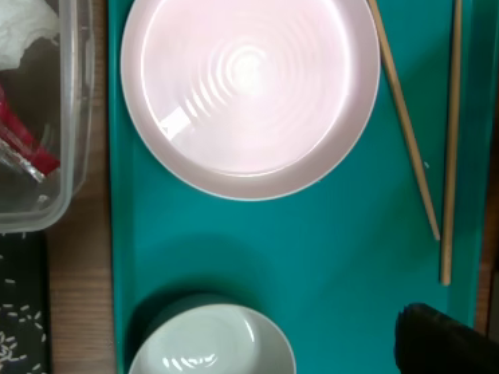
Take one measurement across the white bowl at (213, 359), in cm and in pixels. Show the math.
Physical size ≈ 11.4 cm
Edge pixels: (136, 355), (293, 355)
Apparent size = 293 − 136 = 157 px
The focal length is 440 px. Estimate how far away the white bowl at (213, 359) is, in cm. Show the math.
Distance = focal length × physical size / apparent size = 440 × 11.4 / 157 = 31.9 cm
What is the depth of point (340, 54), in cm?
32.5
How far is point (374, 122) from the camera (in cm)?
34.3
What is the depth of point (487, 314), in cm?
39.6
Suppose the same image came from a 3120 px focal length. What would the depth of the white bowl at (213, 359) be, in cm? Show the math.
Distance = focal length × physical size / apparent size = 3120 × 11.4 / 157 = 226.5 cm
